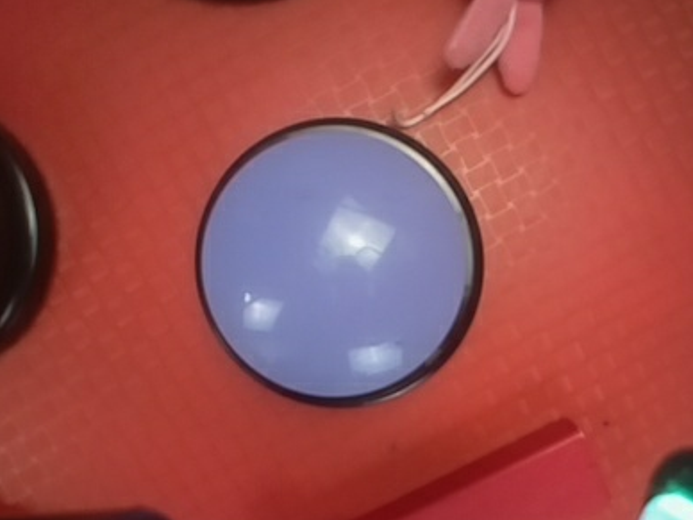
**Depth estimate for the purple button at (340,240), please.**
5.9 inches

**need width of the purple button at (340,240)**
2.9 inches

